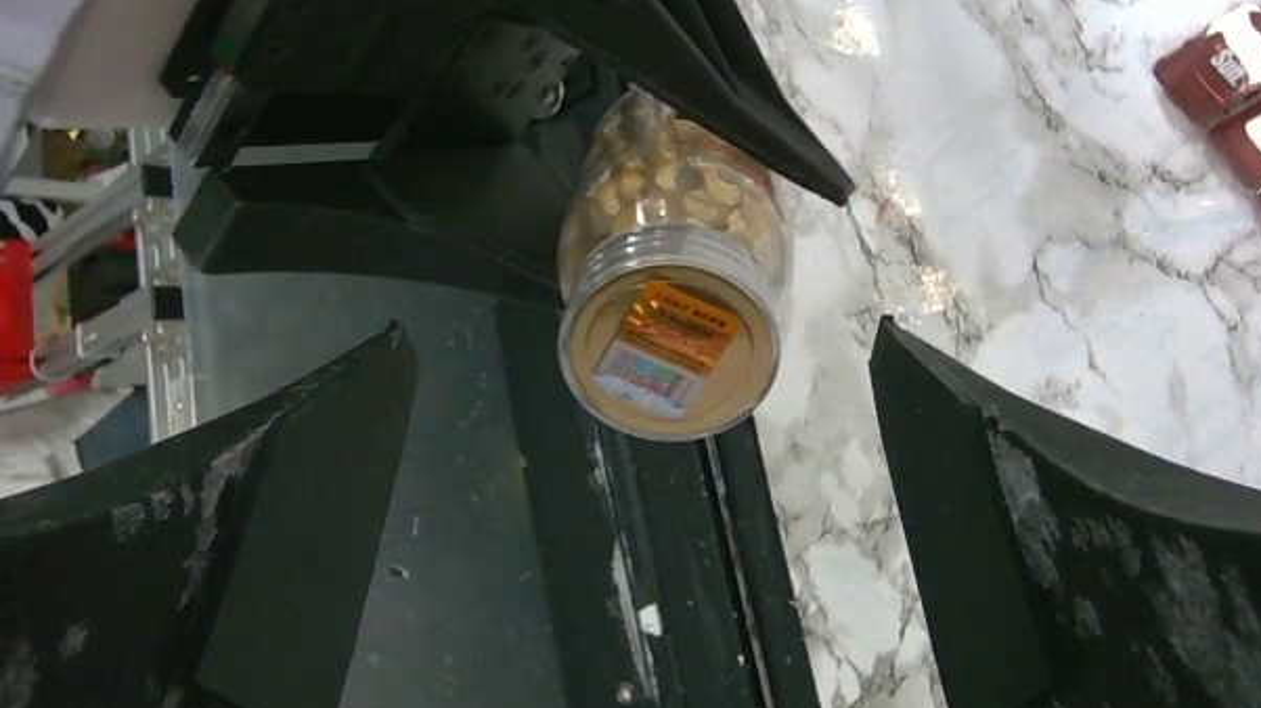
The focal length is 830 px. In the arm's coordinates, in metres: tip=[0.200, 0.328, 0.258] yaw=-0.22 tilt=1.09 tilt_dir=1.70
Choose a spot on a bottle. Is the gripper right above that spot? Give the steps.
Bottle: at (677, 241)
Spot straight below the gripper: (642, 345)
Offset right in the picture ≈ 0.010 m
Offset up in the picture ≈ 0.018 m
Picture right, in the arm's axes = (cos(yaw), sin(yaw)) = (cos(-0.22), sin(-0.22)) = (0.976, -0.218)
Picture up, in the arm's axes = (-sin(yaw), cos(yaw)) = (0.218, 0.976)
Move = offset right × picture right + offset up × picture up = 0.010 × (0.976, -0.218) + 0.018 × (0.218, 0.976) = (0.014, 0.015) m
Target = tip + move = (0.200, 0.328) + (0.014, 0.015) = (0.214, 0.343) m
Distance to move = √(0.014² + 0.015²) = 0.021 m
Lined up (within 0.02 m)? 0.021 ≥ 0.02, so no
